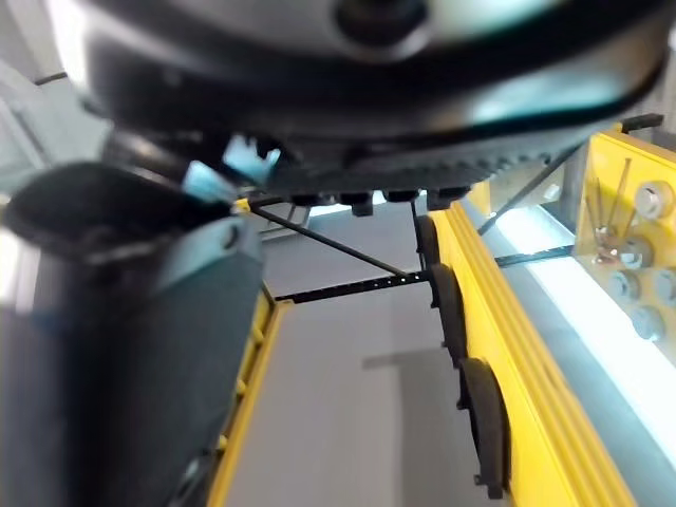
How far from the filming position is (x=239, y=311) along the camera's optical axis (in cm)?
7.5

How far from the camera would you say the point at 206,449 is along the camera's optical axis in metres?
0.073

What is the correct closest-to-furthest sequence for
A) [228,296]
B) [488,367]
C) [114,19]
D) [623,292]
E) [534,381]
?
[114,19] < [228,296] < [534,381] < [488,367] < [623,292]

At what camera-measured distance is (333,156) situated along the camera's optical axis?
0.061 meters

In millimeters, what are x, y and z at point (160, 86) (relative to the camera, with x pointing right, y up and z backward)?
(-28, 26, -48)

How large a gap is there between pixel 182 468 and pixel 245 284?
4.1cm

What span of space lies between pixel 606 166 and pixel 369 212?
3.675ft

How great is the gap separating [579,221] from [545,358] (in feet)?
3.130

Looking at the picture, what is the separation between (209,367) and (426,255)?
93.0 cm

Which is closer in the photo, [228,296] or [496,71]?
[496,71]

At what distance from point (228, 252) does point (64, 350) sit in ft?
0.102

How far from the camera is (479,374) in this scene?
0.475 metres

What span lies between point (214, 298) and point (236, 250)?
1.1 cm

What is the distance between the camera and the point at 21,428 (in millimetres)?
47

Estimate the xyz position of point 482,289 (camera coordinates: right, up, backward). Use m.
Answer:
(0.205, -0.047, -0.473)

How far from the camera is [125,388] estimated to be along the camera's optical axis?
52mm

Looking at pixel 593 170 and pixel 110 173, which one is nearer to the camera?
pixel 110 173

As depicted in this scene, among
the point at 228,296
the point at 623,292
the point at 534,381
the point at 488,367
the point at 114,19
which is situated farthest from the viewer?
the point at 623,292

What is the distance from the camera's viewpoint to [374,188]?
2.99 inches

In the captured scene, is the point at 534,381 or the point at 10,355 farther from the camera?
the point at 534,381

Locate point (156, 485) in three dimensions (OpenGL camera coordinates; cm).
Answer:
(-3.7, -4.5, -6.2)

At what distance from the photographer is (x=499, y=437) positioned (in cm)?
43.8

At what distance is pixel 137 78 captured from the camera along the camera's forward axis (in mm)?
47
